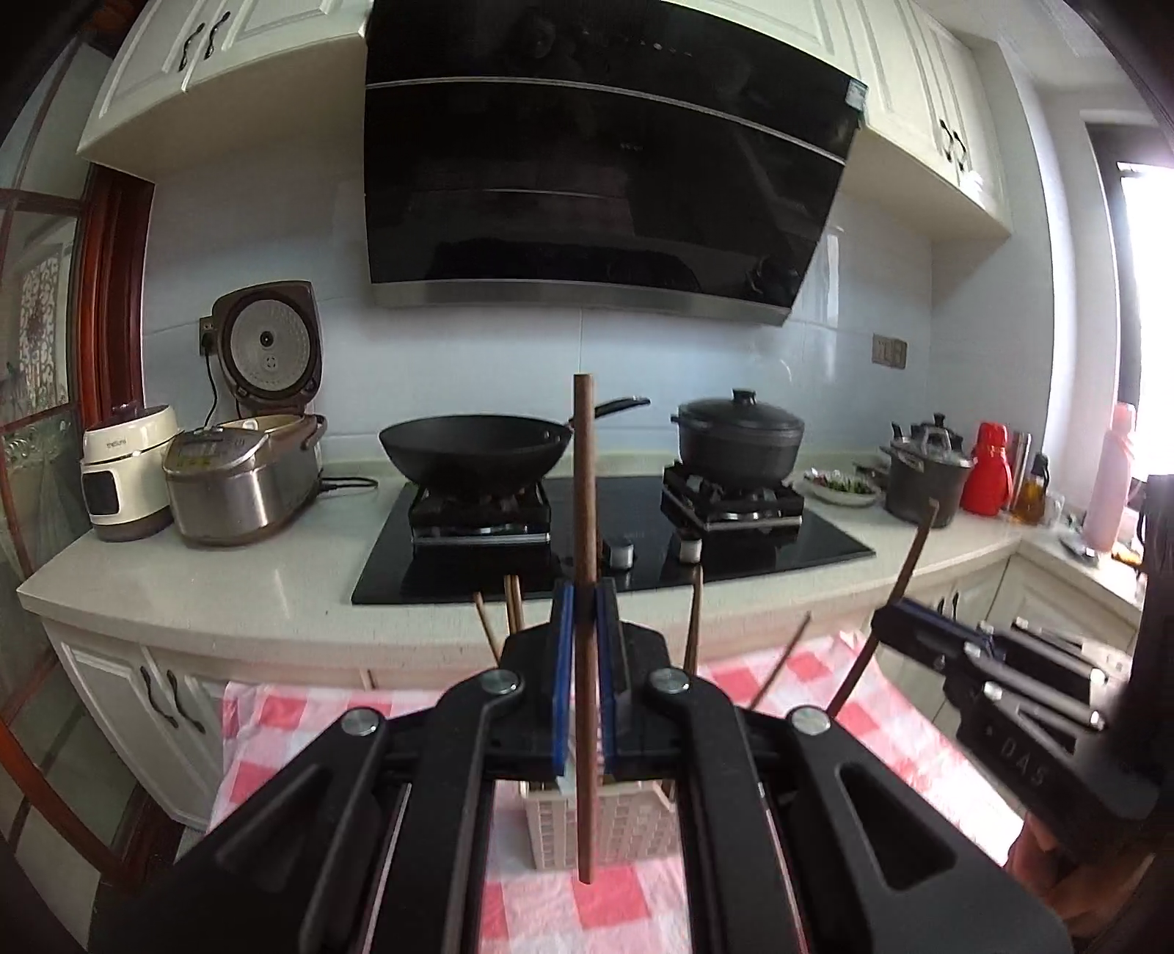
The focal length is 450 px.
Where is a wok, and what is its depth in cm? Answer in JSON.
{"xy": [462, 455], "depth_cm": 57.5}
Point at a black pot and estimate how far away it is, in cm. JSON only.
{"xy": [739, 442], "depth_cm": 69.6}
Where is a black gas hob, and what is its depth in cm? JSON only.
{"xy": [401, 574], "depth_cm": 55.1}
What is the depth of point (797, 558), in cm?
63.8
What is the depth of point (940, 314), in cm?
109.7
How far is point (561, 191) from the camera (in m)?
0.667
